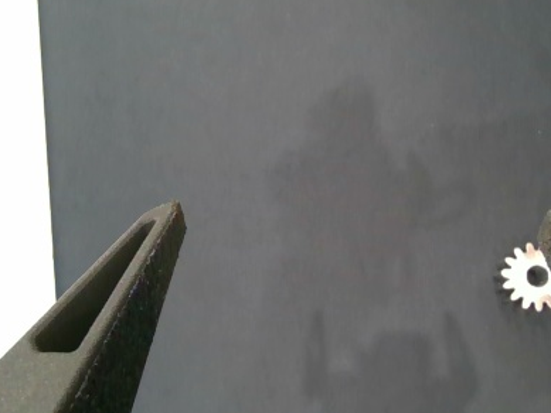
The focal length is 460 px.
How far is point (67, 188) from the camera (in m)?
0.44
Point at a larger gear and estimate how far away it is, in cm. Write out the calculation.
Pixel: (530, 284)
Edge pixels: (514, 252), (541, 310)
Span in the image = √((541 − 514)² + (310 − 252)²) = 64 px
Real span ≈ 4.7 cm
Depth = focal length × real span ÷ span in the image = 460 × 4.7 ÷ 64 = 33.8 cm
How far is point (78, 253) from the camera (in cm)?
42.6
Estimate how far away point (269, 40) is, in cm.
43.8
